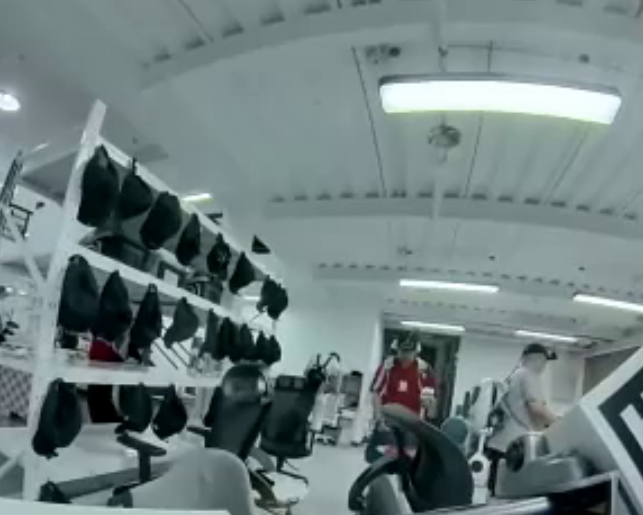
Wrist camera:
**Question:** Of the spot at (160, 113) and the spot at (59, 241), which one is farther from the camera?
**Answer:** the spot at (160, 113)

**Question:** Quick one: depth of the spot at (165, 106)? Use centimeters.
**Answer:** about 232.4 cm

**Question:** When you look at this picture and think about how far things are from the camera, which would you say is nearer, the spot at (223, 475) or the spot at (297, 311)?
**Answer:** the spot at (223, 475)

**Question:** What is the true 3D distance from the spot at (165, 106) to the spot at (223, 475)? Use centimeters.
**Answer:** about 243.5 cm

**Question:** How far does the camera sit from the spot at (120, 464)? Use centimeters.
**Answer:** about 100.1 cm

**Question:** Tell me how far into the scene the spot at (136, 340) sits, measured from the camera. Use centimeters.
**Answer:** about 116.2 cm

